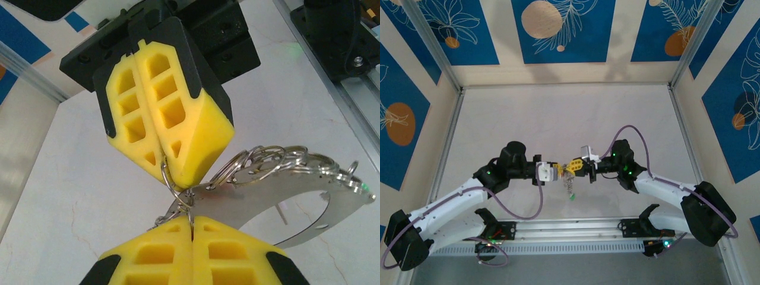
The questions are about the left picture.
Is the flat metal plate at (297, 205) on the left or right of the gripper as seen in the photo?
right
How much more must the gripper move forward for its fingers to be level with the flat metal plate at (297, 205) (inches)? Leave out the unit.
5.4
